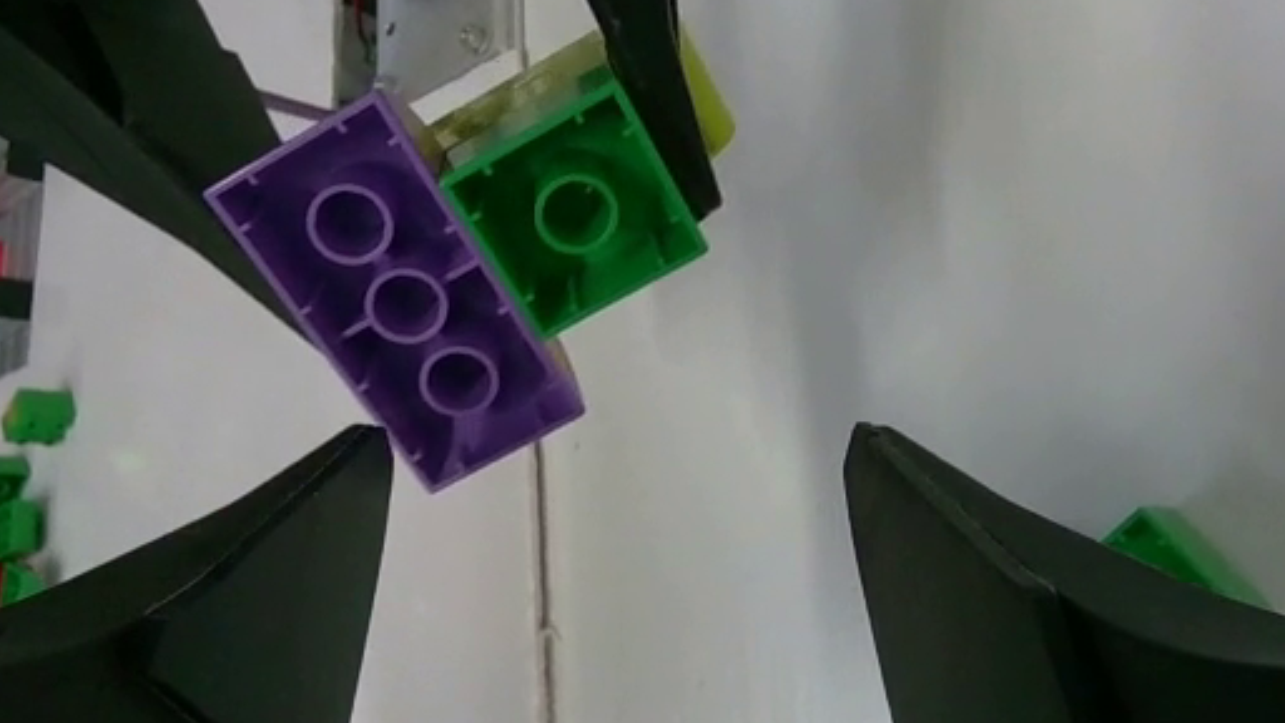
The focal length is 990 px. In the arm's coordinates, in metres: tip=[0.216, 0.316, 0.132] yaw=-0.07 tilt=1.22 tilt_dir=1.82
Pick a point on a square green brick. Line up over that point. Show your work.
Square green brick: pixel (573, 202)
Spot straight below the gripper: (972, 498)
Offset right in the image ≈ -0.009 m
Offset up in the image ≈ 0.043 m
Image right, in the arm's axes = (cos(yaw), sin(yaw)) = (cos(-0.07), sin(-0.07)) = (0.998, -0.070)
Image up, in the arm's axes = (-sin(yaw), cos(yaw)) = (0.070, 0.998)
Move = offset right × image right + offset up × image up = -0.009 × (0.998, -0.070) + 0.043 × (0.070, 0.998) = (-0.006, 0.044) m
New position = tip + move = (0.216, 0.316) + (-0.006, 0.044) = (0.210, 0.360) m
Distance to move = √((-0.006)² + 0.044²) = 0.044 m
Lined up before moving (within 0.02 m)? 0.044 ≥ 0.02, so no
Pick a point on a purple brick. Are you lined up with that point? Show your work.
Purple brick: pixel (345, 219)
Spot straight below the gripper: (972, 498)
Offset right in the image ≈ -0.035 m
Offset up in the image ≈ 0.039 m
Image right, in the arm's axes = (cos(yaw), sin(yaw)) = (cos(-0.07), sin(-0.07)) = (0.998, -0.070)
Image up, in the arm's axes = (-sin(yaw), cos(yaw)) = (0.070, 0.998)
Move = offset right × image right + offset up × image up = -0.035 × (0.998, -0.070) + 0.039 × (0.070, 0.998) = (-0.032, 0.041) m
New position = tip + move = (0.216, 0.316) + (-0.032, 0.041) = (0.184, 0.357) m
Distance to move = √((-0.032)² + 0.041²) = 0.052 m
Lined up (within 0.02 m)? 0.052 ≥ 0.02, so no
